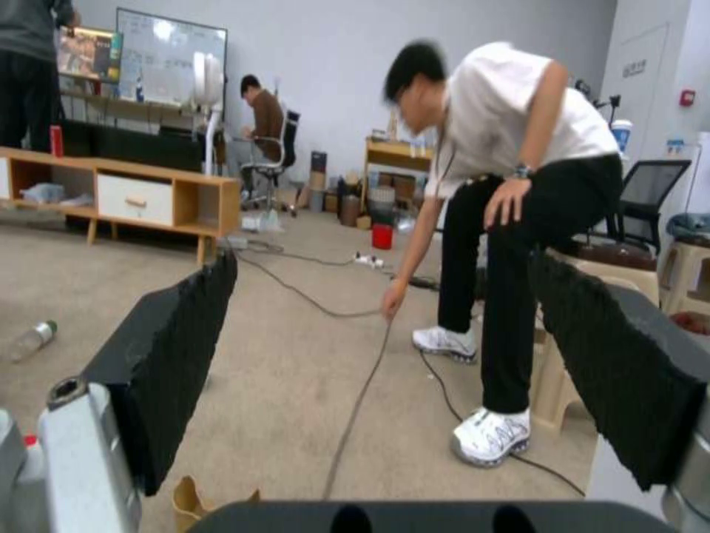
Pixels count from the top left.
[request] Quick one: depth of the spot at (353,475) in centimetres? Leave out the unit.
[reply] 89
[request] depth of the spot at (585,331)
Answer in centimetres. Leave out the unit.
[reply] 9
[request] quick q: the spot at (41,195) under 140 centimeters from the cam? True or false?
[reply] False.
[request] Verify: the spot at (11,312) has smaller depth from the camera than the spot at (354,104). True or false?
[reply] True.
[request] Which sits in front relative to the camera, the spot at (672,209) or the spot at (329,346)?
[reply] spot at (329,346)
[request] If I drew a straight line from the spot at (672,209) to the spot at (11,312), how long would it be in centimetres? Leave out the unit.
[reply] 403
